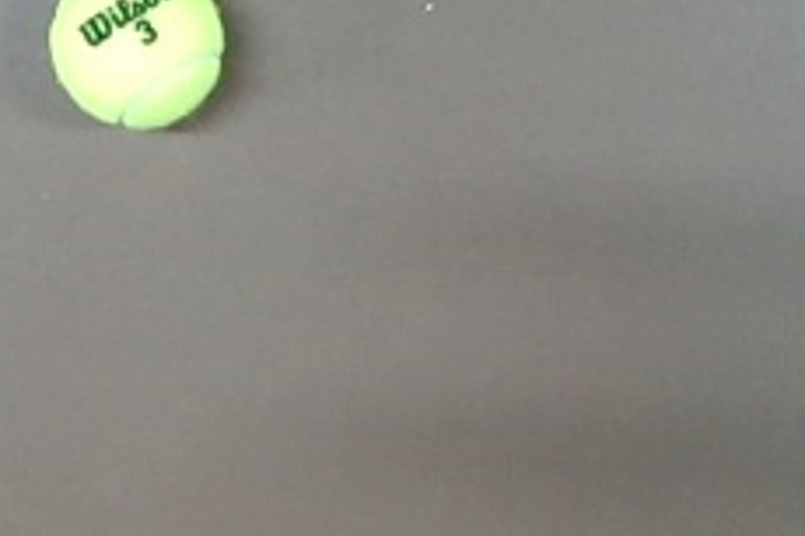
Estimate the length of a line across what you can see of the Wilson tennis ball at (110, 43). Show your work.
Physical size ≈ 7.0 cm
Edges: (47, 43), (225, 43)
Size in the image = 225 - 47 = 178 px
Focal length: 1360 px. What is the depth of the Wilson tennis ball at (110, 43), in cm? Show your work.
Distance from the camera = focal length × physical size / size in the image = 1360 × 7.0 / 178 = 53.5 cm
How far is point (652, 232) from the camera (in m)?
0.603
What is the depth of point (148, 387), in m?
0.611
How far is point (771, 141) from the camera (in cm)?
59.6
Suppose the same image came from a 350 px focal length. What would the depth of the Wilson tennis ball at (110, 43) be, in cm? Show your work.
Distance from the camera = focal length × physical size / size in the image = 350 × 7.0 / 178 = 13.8 cm
